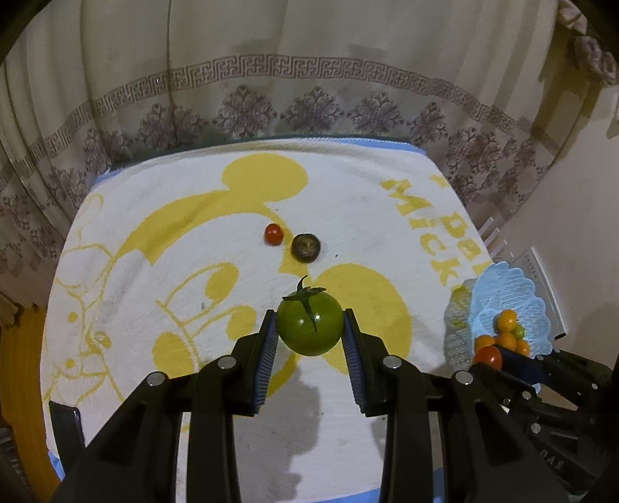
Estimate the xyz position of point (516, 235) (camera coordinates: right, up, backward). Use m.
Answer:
(0.940, 0.076, -0.797)

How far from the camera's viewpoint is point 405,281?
0.32 meters

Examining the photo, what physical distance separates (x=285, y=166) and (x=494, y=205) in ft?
3.26

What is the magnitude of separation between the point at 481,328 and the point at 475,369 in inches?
8.73

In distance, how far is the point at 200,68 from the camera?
1.046ft

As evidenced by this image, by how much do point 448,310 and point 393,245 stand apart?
0.13m

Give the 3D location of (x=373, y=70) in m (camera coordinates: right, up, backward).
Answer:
(0.138, 0.388, -0.399)

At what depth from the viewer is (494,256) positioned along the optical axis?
880 mm

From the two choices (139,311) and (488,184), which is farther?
(488,184)

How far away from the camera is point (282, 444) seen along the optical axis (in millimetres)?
202

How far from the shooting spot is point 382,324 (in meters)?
0.29

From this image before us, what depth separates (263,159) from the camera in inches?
17.16

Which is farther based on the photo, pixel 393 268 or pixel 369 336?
pixel 393 268

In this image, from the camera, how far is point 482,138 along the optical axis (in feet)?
1.58

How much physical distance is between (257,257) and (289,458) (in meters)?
0.26

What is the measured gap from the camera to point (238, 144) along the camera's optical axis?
0.43 meters

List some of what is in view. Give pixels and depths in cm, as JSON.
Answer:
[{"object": "green tomato", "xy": [310, 327], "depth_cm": 10.4}, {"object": "basket", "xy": [505, 293], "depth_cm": 29.8}, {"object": "red tomato", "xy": [488, 357], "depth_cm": 12.1}]

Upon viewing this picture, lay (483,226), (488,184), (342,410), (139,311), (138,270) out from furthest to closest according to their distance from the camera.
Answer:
(483,226)
(488,184)
(138,270)
(139,311)
(342,410)
